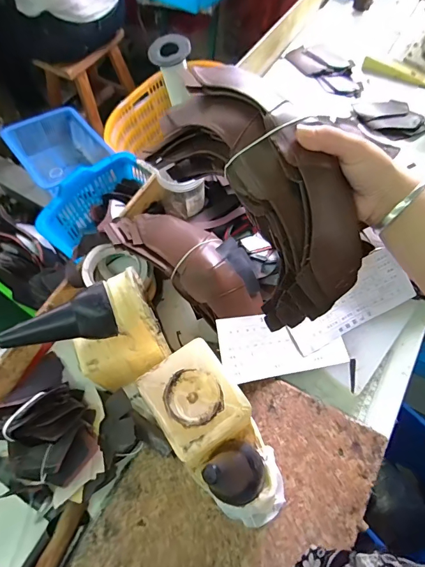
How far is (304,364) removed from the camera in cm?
58.0

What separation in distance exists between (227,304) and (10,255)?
3.508 feet

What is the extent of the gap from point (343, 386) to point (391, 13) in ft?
3.42

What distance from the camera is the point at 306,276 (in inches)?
13.04

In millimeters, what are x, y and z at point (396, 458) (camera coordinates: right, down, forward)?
(498, 472, 1015)

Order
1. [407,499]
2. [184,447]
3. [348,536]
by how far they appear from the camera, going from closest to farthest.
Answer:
1. [184,447]
2. [348,536]
3. [407,499]

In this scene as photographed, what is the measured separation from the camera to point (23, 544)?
1.652 ft

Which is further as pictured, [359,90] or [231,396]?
[359,90]

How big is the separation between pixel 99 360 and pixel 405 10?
120.3 cm

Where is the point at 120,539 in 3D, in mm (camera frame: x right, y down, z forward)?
(-118, 327, 481)

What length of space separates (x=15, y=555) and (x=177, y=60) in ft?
2.32

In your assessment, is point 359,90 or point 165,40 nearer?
point 165,40

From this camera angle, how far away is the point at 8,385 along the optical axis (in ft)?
1.91

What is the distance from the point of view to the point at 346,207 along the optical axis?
353 mm

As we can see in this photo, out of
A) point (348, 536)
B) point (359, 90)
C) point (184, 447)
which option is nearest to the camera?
point (184, 447)

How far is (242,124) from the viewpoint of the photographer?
33.1 centimetres

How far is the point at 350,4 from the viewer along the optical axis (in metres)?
1.07

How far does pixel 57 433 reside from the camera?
0.48m

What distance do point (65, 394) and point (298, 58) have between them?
94.6 centimetres

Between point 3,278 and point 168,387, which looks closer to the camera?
point 168,387

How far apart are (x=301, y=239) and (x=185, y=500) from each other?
0.38 m

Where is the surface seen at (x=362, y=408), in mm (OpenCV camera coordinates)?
(230, 192, 577)

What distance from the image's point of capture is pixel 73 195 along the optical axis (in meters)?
1.22
